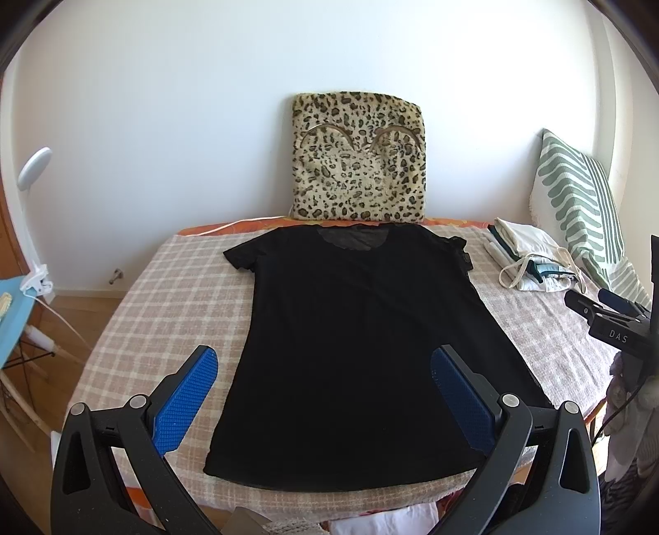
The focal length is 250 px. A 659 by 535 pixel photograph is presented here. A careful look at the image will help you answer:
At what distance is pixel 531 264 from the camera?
377 mm

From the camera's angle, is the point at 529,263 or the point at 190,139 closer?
the point at 529,263

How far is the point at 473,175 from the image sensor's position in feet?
2.305

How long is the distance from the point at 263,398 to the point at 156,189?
2.434ft

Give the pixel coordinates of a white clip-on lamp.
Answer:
(33, 165)

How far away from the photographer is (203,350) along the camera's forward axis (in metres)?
0.101

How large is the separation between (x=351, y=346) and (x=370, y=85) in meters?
0.654

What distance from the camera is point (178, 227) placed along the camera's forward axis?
728 millimetres

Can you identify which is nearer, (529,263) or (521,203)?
(529,263)

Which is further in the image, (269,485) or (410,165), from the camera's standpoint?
(410,165)

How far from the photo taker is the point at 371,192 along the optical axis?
63.8 cm

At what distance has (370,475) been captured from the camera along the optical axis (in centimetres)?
18.2

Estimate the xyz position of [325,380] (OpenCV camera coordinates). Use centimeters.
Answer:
(0.0, 12.4, 27.8)

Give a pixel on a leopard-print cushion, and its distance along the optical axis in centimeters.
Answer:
(358, 159), 61.3 centimeters

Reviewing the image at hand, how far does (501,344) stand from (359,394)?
0.230m

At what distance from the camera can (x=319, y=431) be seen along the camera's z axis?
22.5 centimetres

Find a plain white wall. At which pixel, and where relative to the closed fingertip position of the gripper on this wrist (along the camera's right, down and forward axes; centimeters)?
[165,124], offset (-47.9, -48.2, 41.6)

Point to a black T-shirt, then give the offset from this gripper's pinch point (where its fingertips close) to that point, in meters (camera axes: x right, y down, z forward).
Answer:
(363, 350), offset (0.048, 0.064, 0.183)

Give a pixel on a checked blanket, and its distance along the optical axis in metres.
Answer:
(165, 313), 0.363 metres

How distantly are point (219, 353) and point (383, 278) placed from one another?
292 millimetres

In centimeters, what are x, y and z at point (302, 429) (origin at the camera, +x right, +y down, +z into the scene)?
(-2.4, 16.1, 22.6)

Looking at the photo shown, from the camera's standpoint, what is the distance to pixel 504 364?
10.78 inches
